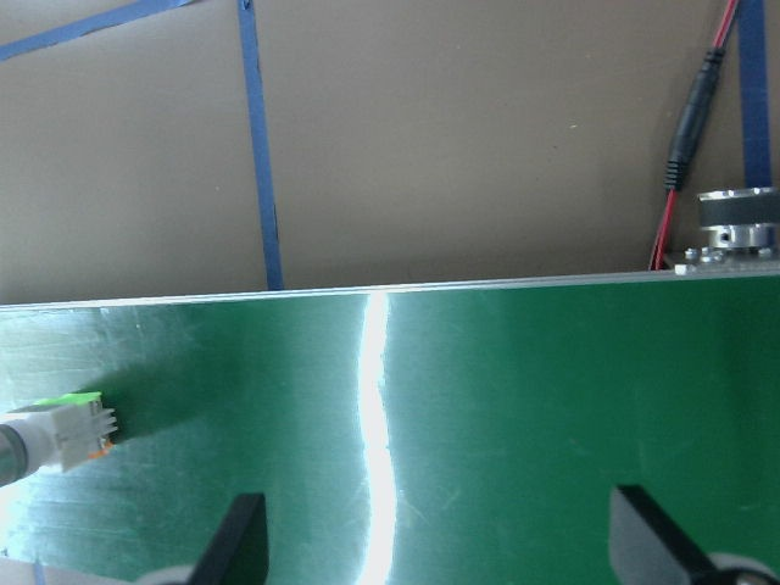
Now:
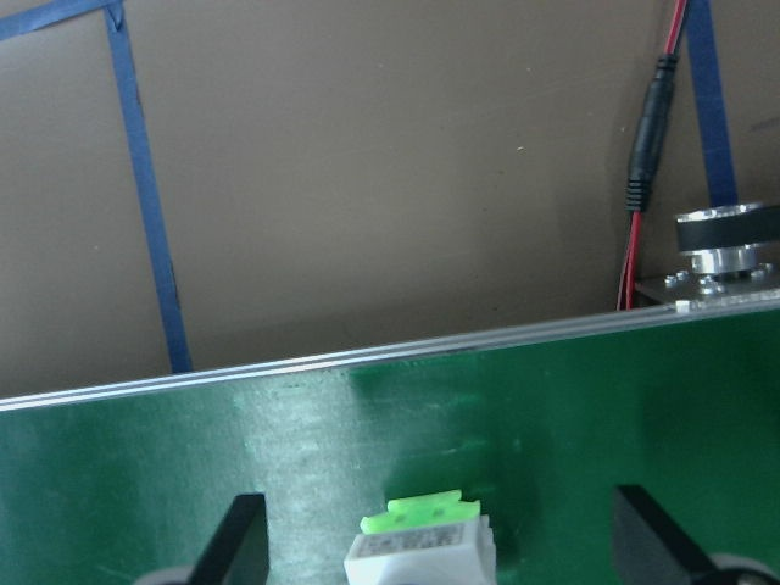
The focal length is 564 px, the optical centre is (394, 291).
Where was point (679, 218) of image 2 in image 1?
[701, 197]
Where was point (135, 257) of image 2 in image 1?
[246, 198]
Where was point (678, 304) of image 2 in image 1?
[676, 267]
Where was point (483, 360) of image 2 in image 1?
[508, 299]
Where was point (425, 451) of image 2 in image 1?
[456, 368]
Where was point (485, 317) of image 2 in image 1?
[528, 272]
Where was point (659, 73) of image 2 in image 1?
[706, 65]
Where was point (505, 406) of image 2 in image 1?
[523, 339]
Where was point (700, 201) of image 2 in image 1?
[732, 184]
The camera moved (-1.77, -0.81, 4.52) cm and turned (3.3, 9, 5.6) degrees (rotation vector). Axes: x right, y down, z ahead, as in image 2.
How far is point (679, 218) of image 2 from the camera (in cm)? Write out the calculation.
Same point in image 1: (701, 197)
Lens distortion: small
Without the rotation = (701, 197) rotated by (-3.3, -9, -5.6) degrees = (584, 212)
Disparity in x = 584 - 679 = -95 px
Pixels from centre = 584 - 394 = 190 px
Depth = (focal length × move right - pixels from centre × move ahead) / disparity = (564 × (-1.77) - 190 × 4.52) / (-95) = (-998.28 - 858.8) / (-95) = -1857.08 / (-95) = 19.5 cm
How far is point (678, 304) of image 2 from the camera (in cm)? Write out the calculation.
Same point in image 1: (676, 267)
Lens distortion: small
Without the rotation = (676, 267) rotated by (-3.3, -9, -5.6) degrees = (570, 278)
Disparity in x = 570 - 678 = -108 px
Pixels from centre = 570 - 394 = 176 px
Depth = (focal length × move right - pixels from centre × move ahead) / disparity = (564 × (-1.77) - 176 × 4.52) / (-108) = (-998.28 - 795.52) / (-108) = -1793.8 / (-108) = 16.6 cm
